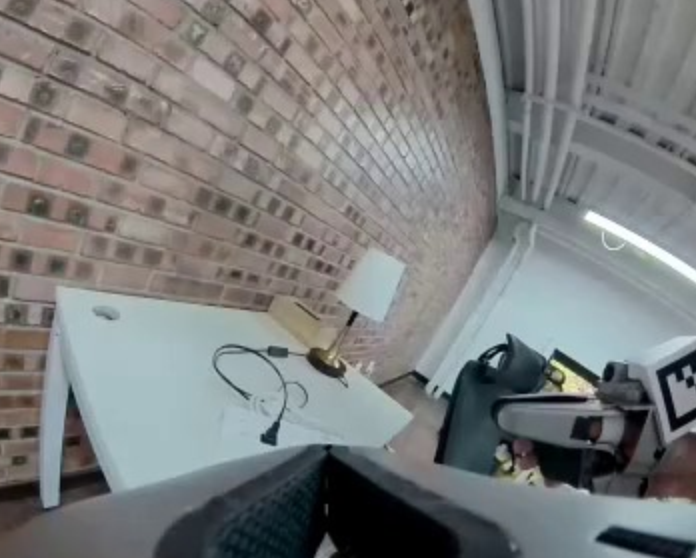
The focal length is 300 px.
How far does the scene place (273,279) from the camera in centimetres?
100.7

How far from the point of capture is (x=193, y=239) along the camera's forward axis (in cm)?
69.9

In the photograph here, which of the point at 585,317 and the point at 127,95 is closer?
the point at 127,95

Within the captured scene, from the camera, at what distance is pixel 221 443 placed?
1.278ft

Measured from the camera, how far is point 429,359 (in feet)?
12.467

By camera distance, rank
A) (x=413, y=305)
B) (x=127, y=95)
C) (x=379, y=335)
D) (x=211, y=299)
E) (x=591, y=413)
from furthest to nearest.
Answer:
(x=413, y=305) > (x=379, y=335) > (x=211, y=299) > (x=127, y=95) > (x=591, y=413)

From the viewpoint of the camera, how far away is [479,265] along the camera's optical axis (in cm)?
380.8

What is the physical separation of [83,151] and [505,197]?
359.2 cm

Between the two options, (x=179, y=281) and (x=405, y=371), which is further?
(x=405, y=371)

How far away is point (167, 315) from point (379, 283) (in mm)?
553

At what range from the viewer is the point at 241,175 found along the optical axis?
0.728 m

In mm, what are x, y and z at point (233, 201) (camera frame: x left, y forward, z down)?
(297, 744, -208)

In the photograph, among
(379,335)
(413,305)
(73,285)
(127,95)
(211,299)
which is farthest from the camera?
(413,305)

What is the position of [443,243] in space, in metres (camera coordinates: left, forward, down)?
(-0.730, 2.288, -0.280)

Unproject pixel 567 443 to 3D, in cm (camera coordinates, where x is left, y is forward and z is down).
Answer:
(-17.7, 19.5, 12.6)

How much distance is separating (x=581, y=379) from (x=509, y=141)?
2.712 metres

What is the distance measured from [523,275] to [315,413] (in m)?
3.621

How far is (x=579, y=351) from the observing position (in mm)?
3089

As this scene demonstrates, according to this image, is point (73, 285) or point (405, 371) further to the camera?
point (405, 371)

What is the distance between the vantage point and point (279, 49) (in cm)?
62.8

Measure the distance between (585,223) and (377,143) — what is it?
119.82 inches

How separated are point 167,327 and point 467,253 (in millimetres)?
2996

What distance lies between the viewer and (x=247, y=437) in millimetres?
432
